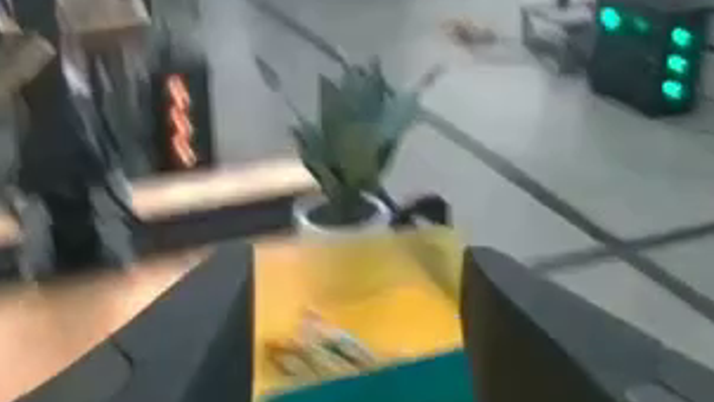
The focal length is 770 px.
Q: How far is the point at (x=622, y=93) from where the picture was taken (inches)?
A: 153.2 inches.
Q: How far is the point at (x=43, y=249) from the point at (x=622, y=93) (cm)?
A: 353.1 centimetres.
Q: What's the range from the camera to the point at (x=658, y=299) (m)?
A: 2.311 metres.
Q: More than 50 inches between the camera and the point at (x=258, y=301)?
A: No.
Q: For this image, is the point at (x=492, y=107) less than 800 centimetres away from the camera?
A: Yes.
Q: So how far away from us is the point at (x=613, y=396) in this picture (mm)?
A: 67 millimetres.
